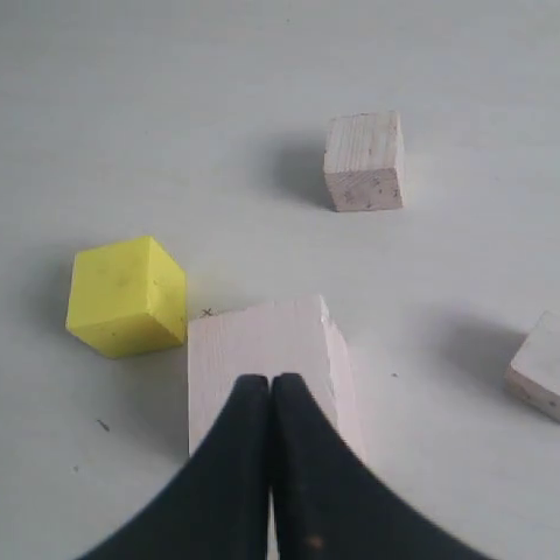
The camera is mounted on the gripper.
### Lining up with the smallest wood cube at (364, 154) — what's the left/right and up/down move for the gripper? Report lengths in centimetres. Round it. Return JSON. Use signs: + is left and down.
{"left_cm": -7, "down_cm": 0}

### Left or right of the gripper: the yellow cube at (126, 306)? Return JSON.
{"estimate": "left"}

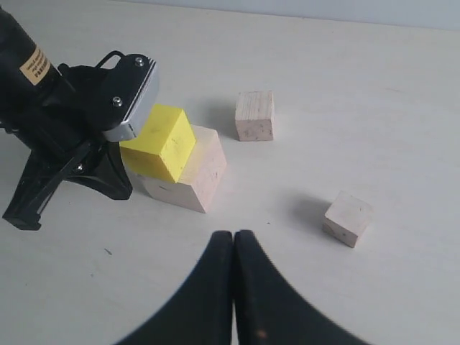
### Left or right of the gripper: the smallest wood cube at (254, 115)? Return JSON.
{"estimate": "right"}

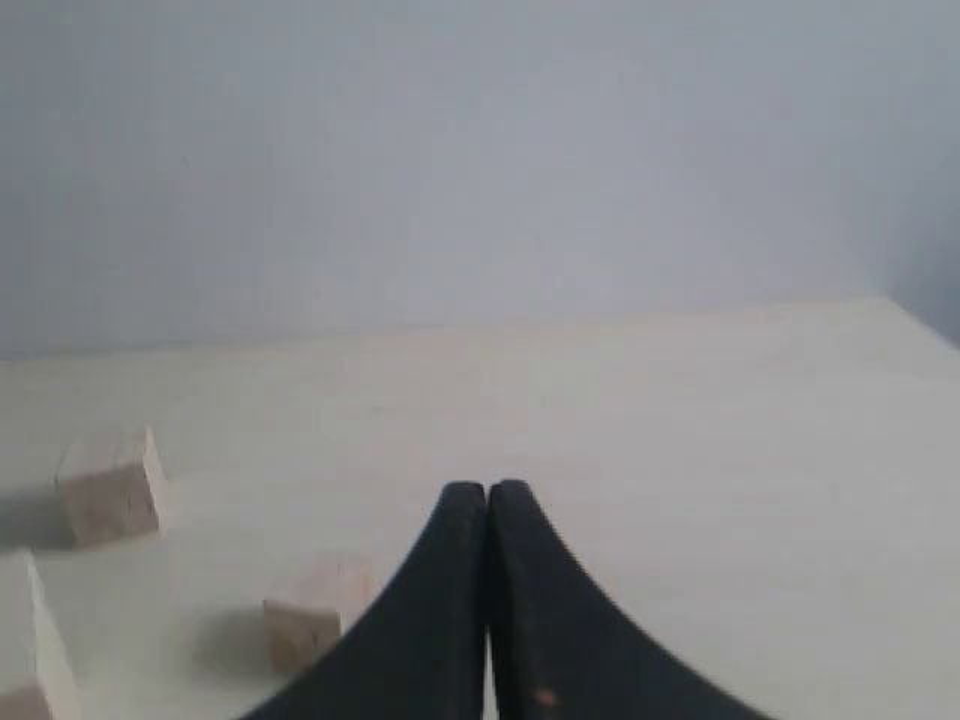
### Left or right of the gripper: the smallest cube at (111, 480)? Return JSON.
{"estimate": "left"}

